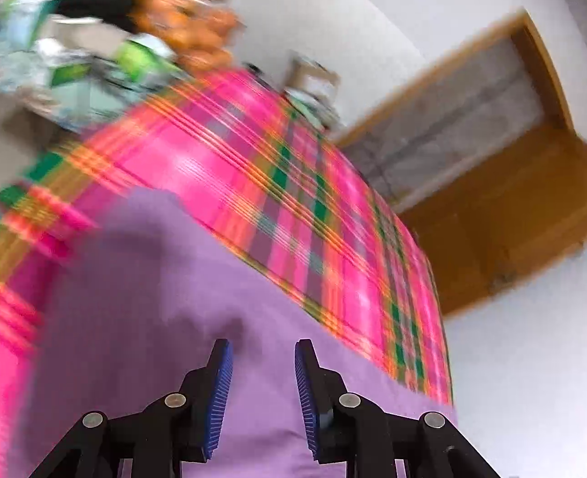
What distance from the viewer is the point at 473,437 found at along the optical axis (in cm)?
87.8

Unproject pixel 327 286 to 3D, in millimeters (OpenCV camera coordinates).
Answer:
(41, 57, 334)

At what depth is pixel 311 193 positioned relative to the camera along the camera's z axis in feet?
1.422

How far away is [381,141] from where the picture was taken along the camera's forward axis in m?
1.748

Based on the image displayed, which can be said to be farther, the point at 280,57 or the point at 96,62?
the point at 280,57

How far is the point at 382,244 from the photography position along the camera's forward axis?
556 mm

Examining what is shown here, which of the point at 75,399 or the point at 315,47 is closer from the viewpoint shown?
the point at 75,399

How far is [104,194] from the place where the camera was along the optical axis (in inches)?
7.26

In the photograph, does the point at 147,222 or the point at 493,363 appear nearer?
the point at 147,222

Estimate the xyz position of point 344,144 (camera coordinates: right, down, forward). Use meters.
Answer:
(0.297, -0.540, 1.513)

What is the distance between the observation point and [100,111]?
365mm

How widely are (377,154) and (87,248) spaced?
6.287ft

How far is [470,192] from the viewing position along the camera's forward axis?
1575 millimetres

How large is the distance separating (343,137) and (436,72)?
26.35 inches

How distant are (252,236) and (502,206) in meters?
1.636

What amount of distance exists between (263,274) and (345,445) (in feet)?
0.702

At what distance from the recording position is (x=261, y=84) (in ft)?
1.938

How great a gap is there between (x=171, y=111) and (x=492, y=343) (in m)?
1.607

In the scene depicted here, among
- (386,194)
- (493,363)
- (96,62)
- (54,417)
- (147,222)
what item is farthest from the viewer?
(386,194)

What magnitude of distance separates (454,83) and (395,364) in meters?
1.796

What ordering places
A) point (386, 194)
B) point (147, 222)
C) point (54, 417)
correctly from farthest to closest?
point (386, 194), point (147, 222), point (54, 417)

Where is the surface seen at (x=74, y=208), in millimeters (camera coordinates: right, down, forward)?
(-159, -28, 160)

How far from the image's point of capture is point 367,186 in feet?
2.310
